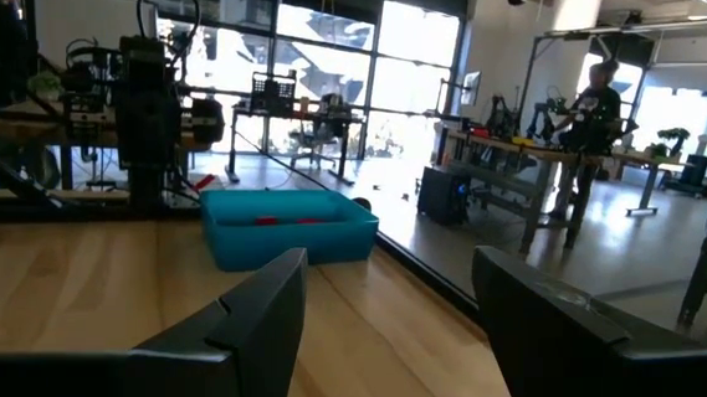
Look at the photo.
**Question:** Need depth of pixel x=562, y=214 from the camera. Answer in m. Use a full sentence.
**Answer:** Pixel x=562, y=214 has a depth from the camera of 3.51 m.

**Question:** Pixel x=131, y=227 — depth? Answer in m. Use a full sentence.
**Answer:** Pixel x=131, y=227 sits 0.66 m from the camera.

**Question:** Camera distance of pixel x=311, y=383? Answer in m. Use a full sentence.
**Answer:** Relative to the camera, pixel x=311, y=383 sits at a depth of 0.36 m.

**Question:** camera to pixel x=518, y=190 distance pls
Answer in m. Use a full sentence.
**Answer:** Pixel x=518, y=190 lies at roughly 3.28 m from the camera.

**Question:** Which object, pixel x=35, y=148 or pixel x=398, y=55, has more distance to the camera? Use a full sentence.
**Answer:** Between pixel x=35, y=148 and pixel x=398, y=55, the one lying at greater depth is pixel x=398, y=55.

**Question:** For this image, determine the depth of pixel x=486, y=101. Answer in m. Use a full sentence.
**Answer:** The distance between the lens and pixel x=486, y=101 is 4.14 m.

